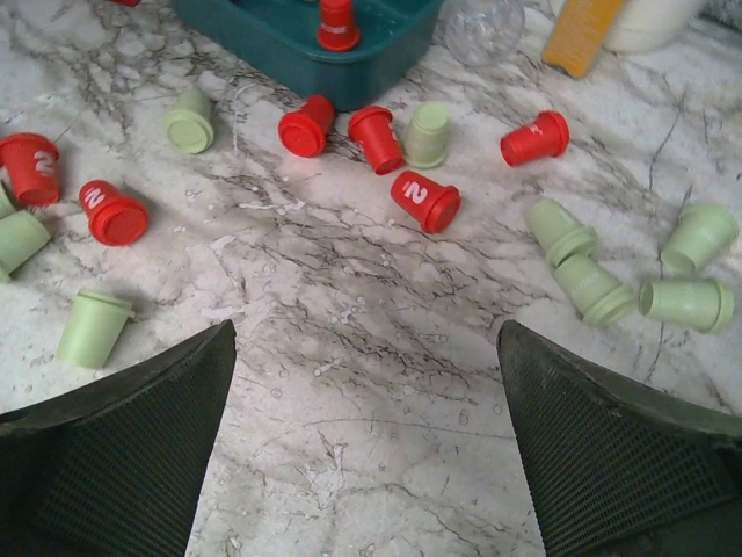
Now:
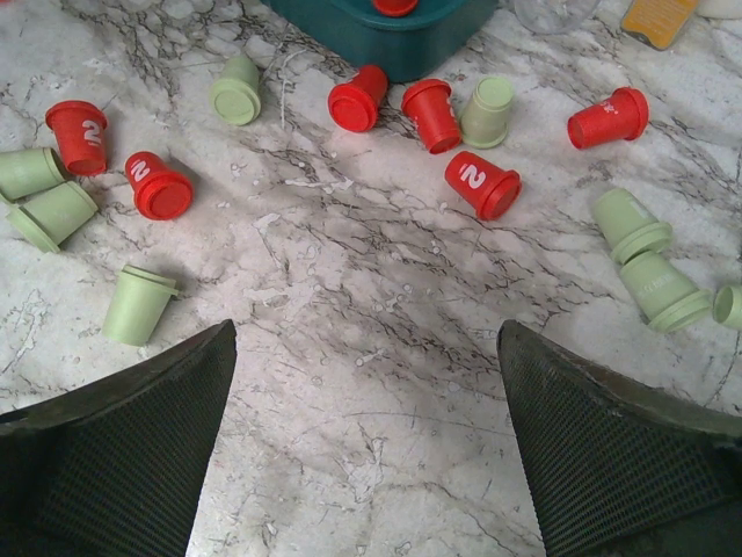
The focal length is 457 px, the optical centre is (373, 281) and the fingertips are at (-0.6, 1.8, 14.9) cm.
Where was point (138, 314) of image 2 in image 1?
[95, 337]
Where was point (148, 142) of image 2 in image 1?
[102, 171]
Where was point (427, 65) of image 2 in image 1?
[370, 95]
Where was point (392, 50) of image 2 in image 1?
[337, 81]
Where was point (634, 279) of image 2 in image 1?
[567, 279]
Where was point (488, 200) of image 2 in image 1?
[431, 213]
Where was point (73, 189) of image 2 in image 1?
[25, 218]
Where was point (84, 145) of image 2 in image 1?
[35, 176]
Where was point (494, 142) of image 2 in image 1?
[435, 162]
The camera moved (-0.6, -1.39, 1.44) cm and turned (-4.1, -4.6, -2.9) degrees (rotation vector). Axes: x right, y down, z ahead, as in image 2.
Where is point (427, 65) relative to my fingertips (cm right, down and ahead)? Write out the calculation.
In image 1: (370, 95)
Lens distortion: small
Without the rotation = (370, 95) rotated by (4.1, 4.6, 2.9) degrees = (418, 56)
Parallax in x = 418 - 427 = -9 px, too small to triangulate
Depth: about 33.4 cm
Right of the camera = (x - centre x) * depth / focal length = (427 - 373) * 33.4 / 457 = 3.9 cm
Down from the camera = (y - centre y) * depth / focal length = (65 - 281) * 33.4 / 457 = -15.8 cm
Offset = (right, down, depth) - fingertips = (3.9, -15.8, 33.4) - (-0.6, 1.8, 14.9) = (4.5, -17.6, 18.5) cm
If I closed now, would that point be between the fingertips? no
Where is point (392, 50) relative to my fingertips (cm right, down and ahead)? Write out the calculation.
In image 1: (337, 81)
Lens distortion: small
Without the rotation = (337, 81) rotated by (4.1, 4.6, 2.9) degrees = (384, 41)
Parallax in y = 41 - 50 = -9 px, too small to triangulate
Depth: about 30.6 cm
Right of the camera = (x - centre x) * depth / focal length = (392 - 373) * 30.6 / 457 = 1.3 cm
Down from the camera = (y - centre y) * depth / focal length = (50 - 281) * 30.6 / 457 = -15.5 cm
Offset = (right, down, depth) - fingertips = (1.3, -15.5, 30.6) - (-0.6, 1.8, 14.9) = (1.9, -17.3, 15.7) cm
If I closed now, would that point be between the fingertips? no
